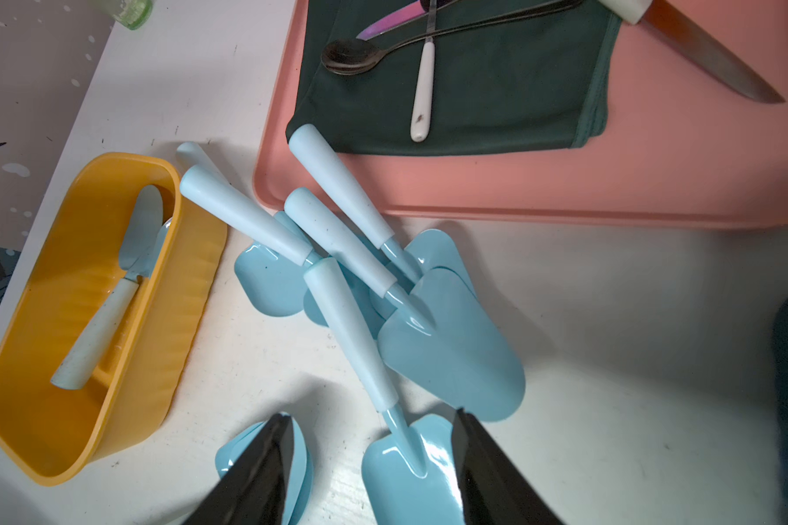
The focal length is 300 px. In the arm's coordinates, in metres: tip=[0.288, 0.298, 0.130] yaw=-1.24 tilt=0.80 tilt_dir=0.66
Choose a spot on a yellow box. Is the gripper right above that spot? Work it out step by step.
Yellow box: at (56, 429)
Going straight down, the gripper lands at: (421, 391)
Error right in the image: about -0.319 m
Error up in the image: about -0.041 m
Image right, in the arm's axes = (cos(yaw), sin(yaw)) = (cos(-1.24), sin(-1.24)) = (0.325, -0.946)
Image up, in the arm's axes = (-sin(yaw), cos(yaw)) = (0.946, 0.325)
Move = error right * image right + error up * image up = -0.319 * (0.325, -0.946) + (-0.041) * (0.946, 0.325) = (-0.142, 0.288) m
Goal = tip + move = (0.288, 0.298) + (-0.142, 0.288) = (0.146, 0.586) m
Length of the move = sqrt((-0.142)^2 + 0.288^2) = 0.321 m
Lined up (within 0.02 m)? 0.321 >= 0.02, so no
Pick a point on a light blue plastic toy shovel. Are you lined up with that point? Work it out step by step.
Light blue plastic toy shovel: at (409, 480)
Going straight down, the gripper lands at: (421, 391)
Error right in the image: about -0.013 m
Error up in the image: about -0.054 m
Image right, in the arm's axes = (cos(yaw), sin(yaw)) = (cos(-1.24), sin(-1.24)) = (0.325, -0.946)
Image up, in the arm's axes = (-sin(yaw), cos(yaw)) = (0.946, 0.325)
Move = error right * image right + error up * image up = -0.013 * (0.325, -0.946) + (-0.054) * (0.946, 0.325) = (-0.055, -0.005) m
Goal = tip + move = (0.288, 0.298) + (-0.055, -0.005) = (0.233, 0.293) m
Length of the move = sqrt((-0.055)^2 + (-0.005)^2) = 0.055 m
Lined up (within 0.02 m)? 0.055 >= 0.02, so no
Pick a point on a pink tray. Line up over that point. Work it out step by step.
Pink tray: at (687, 161)
Going straight down, the gripper lands at: (421, 391)
Error right in the image: about 0.168 m
Error up in the image: about 0.129 m
Image right, in the arm's axes = (cos(yaw), sin(yaw)) = (cos(-1.24), sin(-1.24)) = (0.325, -0.946)
Image up, in the arm's axes = (-sin(yaw), cos(yaw)) = (0.946, 0.325)
Move = error right * image right + error up * image up = 0.168 * (0.325, -0.946) + 0.129 * (0.946, 0.325) = (0.177, -0.117) m
Goal = tip + move = (0.288, 0.298) + (0.177, -0.117) = (0.465, 0.181) m
Length of the move = sqrt(0.177^2 + (-0.117)^2) = 0.212 m
Lined up to begin with (within 0.02 m)? 0.212 >= 0.02, so no
